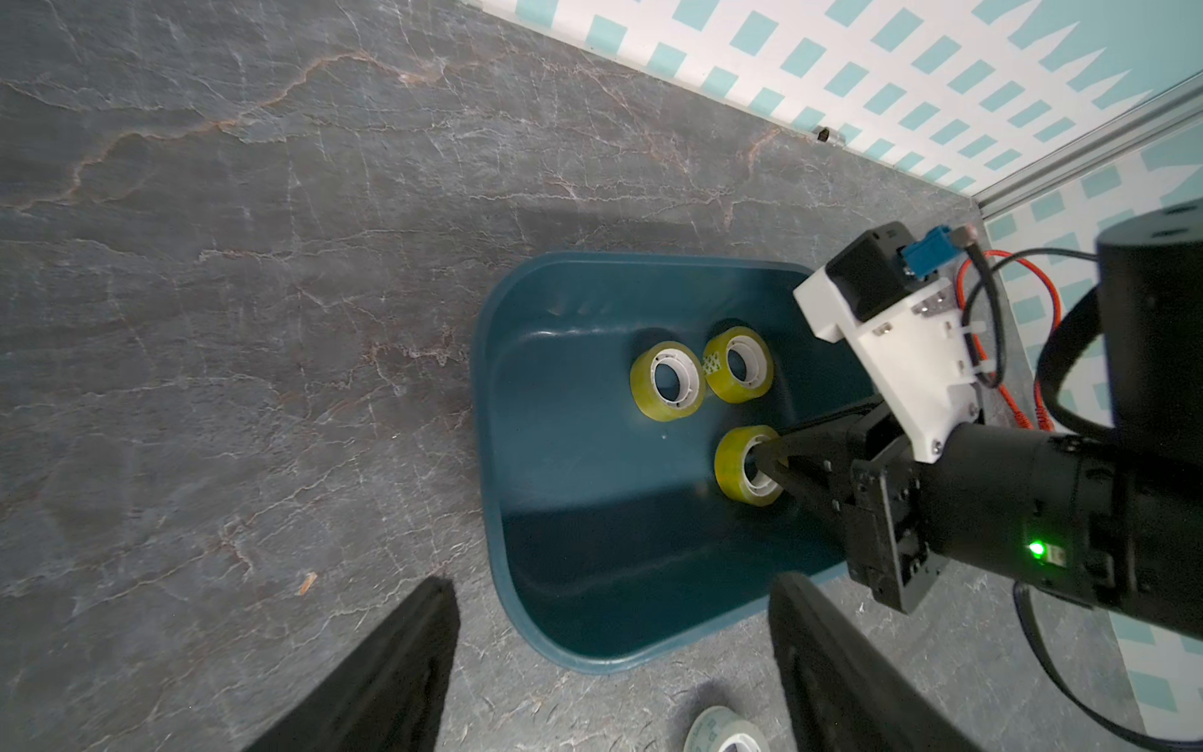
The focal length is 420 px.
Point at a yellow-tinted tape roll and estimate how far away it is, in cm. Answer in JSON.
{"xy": [737, 390], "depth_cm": 28.4}
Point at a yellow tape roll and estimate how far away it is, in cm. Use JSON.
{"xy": [758, 492], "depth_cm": 26.9}
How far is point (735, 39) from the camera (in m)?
0.371
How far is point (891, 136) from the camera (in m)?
0.494
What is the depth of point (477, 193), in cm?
25.8
